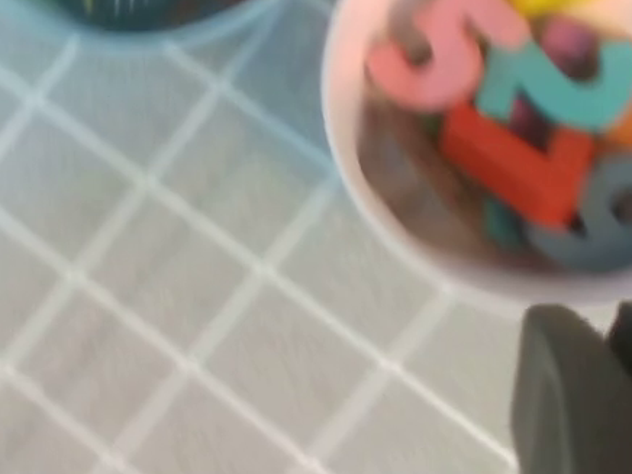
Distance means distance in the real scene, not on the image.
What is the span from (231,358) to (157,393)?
2.7 cm

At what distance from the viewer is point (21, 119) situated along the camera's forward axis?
0.926 feet

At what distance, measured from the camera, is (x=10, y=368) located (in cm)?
28.4

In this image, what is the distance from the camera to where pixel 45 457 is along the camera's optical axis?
0.924 feet

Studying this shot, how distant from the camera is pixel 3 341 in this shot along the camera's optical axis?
0.284 metres

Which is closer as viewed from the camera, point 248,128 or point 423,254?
point 423,254

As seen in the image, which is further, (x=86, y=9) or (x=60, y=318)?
(x=60, y=318)

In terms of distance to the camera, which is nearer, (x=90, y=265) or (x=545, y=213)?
(x=545, y=213)

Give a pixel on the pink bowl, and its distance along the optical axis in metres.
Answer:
[383,18], 0.238 metres

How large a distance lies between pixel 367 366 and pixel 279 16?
0.364ft

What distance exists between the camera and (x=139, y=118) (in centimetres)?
27.8

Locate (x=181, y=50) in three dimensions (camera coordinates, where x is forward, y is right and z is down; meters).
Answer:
(0.275, -0.043, -0.060)

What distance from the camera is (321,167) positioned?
0.882 ft

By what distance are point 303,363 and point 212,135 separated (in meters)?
0.077

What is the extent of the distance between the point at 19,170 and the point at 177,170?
5.4 cm

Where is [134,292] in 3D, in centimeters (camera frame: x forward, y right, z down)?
(27.8, -5.8, 1.8)

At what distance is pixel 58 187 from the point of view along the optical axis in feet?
0.924

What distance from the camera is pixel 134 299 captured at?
27.8 cm
